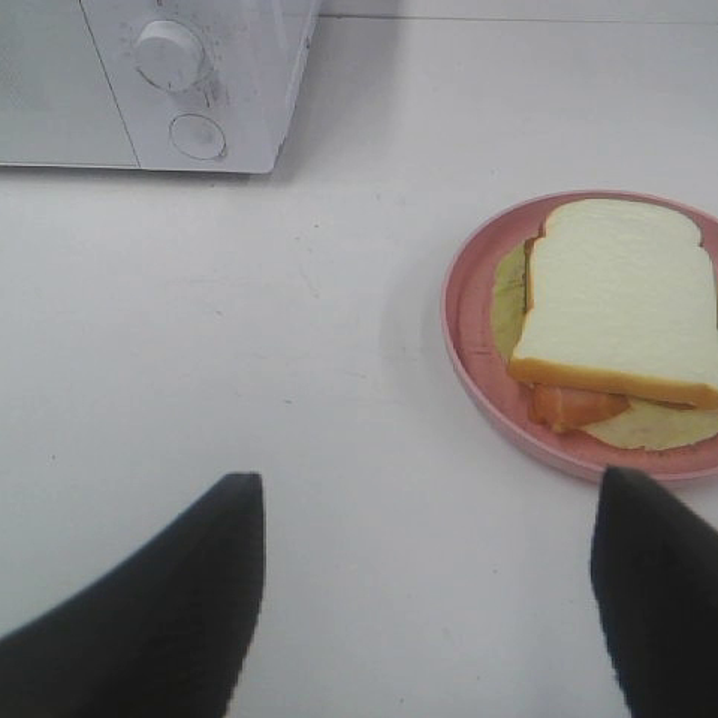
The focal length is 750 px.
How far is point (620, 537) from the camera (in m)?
0.108
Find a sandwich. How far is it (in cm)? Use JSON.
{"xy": [633, 355], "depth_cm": 37.9}
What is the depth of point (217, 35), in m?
0.442
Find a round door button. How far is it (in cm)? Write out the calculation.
Position in the image: (168, 51)
Opposite edges: (146, 78), (192, 32)
Size in the image = sqrt((192 - 146)**2 + (78 - 32)**2) = 65 px
Real size ~ 3.9 cm
Distance from the camera = focal length * real size / size in the image = 750 * 3.9 / 65 = 45.0 cm
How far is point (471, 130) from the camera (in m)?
0.587
